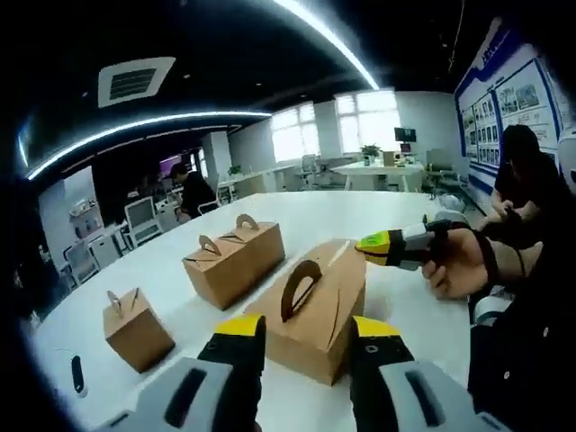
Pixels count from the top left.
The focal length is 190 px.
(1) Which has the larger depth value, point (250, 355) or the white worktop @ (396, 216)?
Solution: the white worktop @ (396, 216)
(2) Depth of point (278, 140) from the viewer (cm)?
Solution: ~517.4 centimetres
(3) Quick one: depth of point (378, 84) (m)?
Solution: ~3.088 metres
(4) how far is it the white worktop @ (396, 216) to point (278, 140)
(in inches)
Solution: ~213.6 inches
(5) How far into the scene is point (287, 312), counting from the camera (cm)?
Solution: ~15.5 centimetres
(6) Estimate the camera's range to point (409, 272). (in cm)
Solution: ~30.1 centimetres
